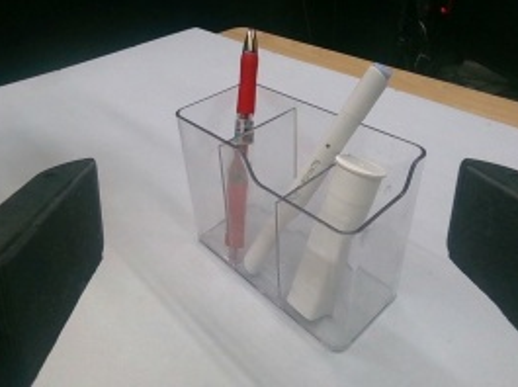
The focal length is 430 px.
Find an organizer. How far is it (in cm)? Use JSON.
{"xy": [356, 274], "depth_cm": 19.3}
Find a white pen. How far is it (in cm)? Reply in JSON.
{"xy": [370, 88], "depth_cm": 20.9}
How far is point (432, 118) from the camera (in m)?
0.426
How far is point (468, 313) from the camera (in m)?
0.237
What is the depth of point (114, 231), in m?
0.317
